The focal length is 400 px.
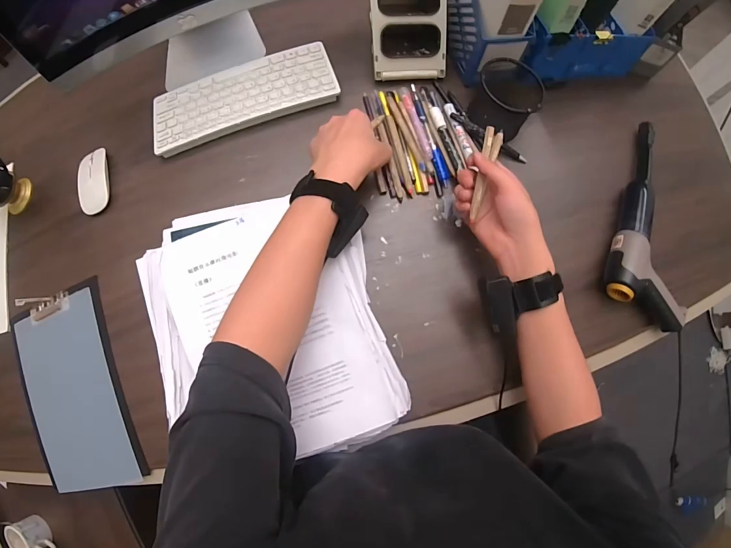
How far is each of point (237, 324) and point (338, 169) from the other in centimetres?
18.8

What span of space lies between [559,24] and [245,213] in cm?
50.0

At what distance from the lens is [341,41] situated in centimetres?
56.9

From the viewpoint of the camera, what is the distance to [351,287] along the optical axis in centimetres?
46.7

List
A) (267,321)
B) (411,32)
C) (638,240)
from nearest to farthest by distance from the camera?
(267,321), (638,240), (411,32)

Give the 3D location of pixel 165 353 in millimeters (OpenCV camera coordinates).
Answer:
(-262, 102, 473)

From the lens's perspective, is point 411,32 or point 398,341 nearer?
point 398,341

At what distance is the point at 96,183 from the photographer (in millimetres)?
506

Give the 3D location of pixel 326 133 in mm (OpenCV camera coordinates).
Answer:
(-45, -167, 455)

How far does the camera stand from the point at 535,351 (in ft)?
1.315

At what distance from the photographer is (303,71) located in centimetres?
53.3

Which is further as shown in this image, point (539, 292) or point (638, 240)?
point (638, 240)

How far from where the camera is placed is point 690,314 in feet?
1.543

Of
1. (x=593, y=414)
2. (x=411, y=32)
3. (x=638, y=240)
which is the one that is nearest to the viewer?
(x=593, y=414)

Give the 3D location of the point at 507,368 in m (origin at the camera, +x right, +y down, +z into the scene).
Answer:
(0.172, 0.112, 0.453)

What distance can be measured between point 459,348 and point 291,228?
0.271 meters

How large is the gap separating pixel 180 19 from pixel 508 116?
20.07 inches

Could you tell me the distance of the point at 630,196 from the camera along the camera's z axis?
19.81 inches

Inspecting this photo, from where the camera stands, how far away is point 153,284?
486 millimetres

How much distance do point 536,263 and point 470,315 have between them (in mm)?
130

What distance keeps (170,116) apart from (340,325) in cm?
40.9

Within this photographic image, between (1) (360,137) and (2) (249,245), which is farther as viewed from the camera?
(2) (249,245)

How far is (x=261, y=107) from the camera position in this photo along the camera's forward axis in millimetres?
522
